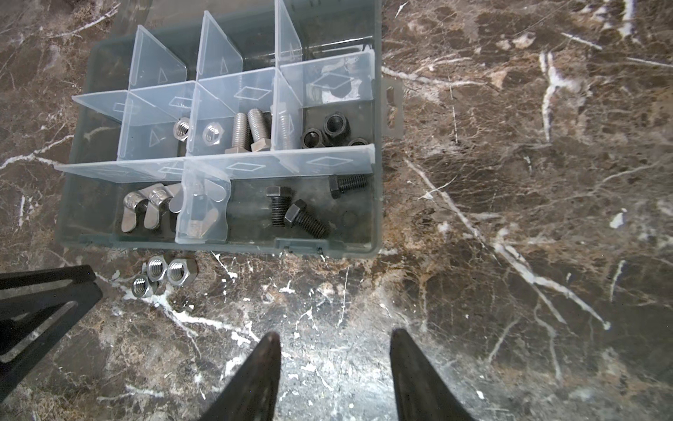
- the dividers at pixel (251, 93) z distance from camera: 8 in.
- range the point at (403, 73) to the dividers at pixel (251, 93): 5 in.
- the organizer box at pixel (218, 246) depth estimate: 7 in.
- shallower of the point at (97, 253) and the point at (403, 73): The point at (403, 73).
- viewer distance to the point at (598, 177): 7 in.
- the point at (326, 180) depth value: 8 in.
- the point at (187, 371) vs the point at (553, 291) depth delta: 2 in.
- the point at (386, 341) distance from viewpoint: 7 in.
